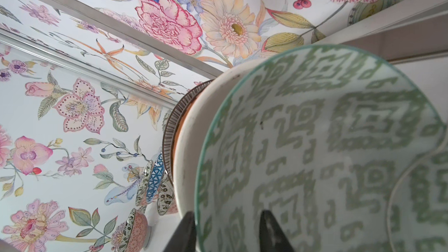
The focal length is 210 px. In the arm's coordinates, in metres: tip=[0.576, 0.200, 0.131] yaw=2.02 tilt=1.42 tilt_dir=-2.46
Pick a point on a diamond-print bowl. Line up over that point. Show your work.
Diamond-print bowl: pixel (339, 167)
Where the gripper would land: (311, 243)
Error right in the picture ~ 0.028 m
Error up in the picture ~ 0.032 m
Picture right, in the arm's axes = (cos(yaw), sin(yaw)) = (cos(2.02), sin(2.02)) = (-0.434, 0.901)
Picture up, in the arm's axes = (-sin(yaw), cos(yaw)) = (-0.901, -0.434)
Move = error right * picture right + error up * picture up = 0.028 * (-0.434, 0.901) + 0.032 * (-0.901, -0.434) = (-0.041, 0.011) m
Target = tip + move = (0.576, 0.200) + (-0.041, 0.011) = (0.535, 0.211) m
Distance to move = sqrt((-0.041)**2 + 0.011**2) = 0.042 m
Lined up to begin with (within 0.02 m)? 0.042 >= 0.02, so no
